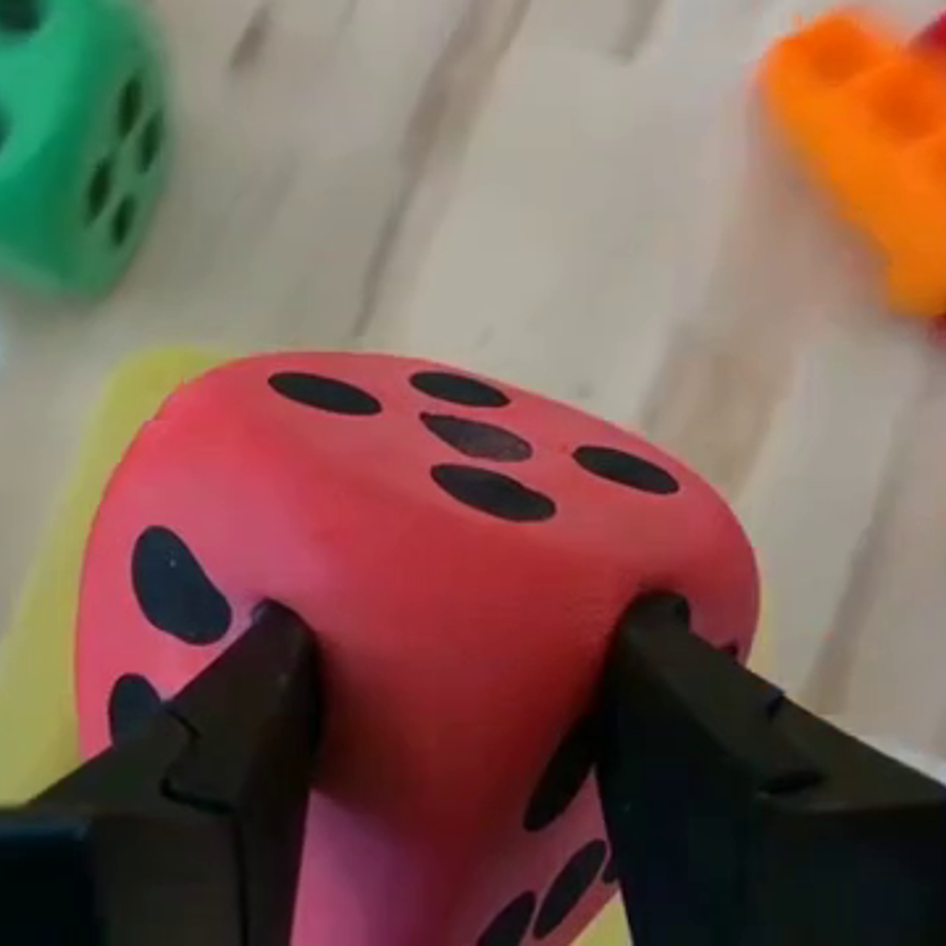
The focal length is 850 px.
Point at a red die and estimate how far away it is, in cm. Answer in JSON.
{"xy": [379, 490], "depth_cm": 9.7}
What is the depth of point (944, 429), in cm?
28.9
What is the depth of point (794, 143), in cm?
29.0
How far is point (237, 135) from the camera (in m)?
0.292
